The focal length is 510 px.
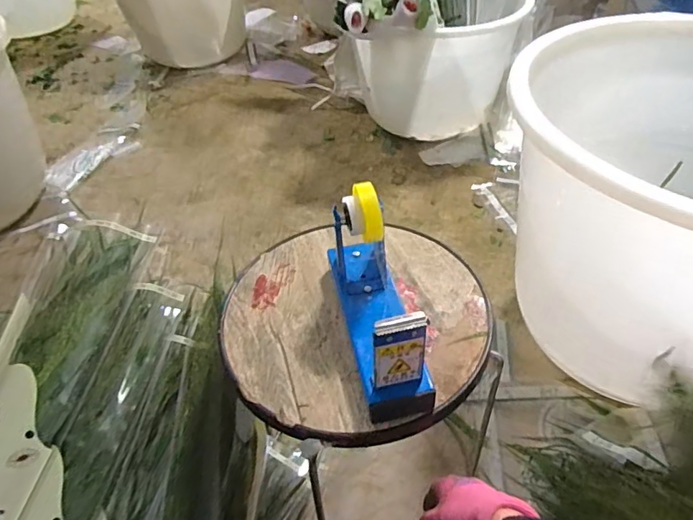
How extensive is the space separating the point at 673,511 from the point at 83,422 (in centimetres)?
80.0

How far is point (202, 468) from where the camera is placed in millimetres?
588

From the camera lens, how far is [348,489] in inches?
34.49

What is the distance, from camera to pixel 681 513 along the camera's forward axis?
2.369 ft

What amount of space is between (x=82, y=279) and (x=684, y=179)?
1116 mm

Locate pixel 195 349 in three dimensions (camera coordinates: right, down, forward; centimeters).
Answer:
(-18.9, 11.3, 66.2)

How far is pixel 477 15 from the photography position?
1.685m

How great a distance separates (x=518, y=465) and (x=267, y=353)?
1.908ft

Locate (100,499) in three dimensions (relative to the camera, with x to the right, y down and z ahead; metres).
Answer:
(-0.250, 0.244, 0.541)

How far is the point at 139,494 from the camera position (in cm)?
57.8

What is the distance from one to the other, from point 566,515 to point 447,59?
1.124 m

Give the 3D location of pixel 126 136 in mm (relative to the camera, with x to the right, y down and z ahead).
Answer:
(-738, -414, 1778)

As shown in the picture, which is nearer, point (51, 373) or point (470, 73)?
point (51, 373)

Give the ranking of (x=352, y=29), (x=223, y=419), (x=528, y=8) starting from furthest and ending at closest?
1. (x=528, y=8)
2. (x=352, y=29)
3. (x=223, y=419)

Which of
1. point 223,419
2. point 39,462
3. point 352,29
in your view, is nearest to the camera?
point 39,462

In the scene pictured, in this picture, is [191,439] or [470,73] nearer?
[191,439]

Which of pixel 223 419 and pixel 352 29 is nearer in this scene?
pixel 223 419

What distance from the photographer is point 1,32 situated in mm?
1319

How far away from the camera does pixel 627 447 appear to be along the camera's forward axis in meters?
0.833

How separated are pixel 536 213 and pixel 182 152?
3.972ft

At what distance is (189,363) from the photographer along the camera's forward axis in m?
0.657

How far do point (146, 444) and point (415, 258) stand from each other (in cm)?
37.5

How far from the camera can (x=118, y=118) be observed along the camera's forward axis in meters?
1.875
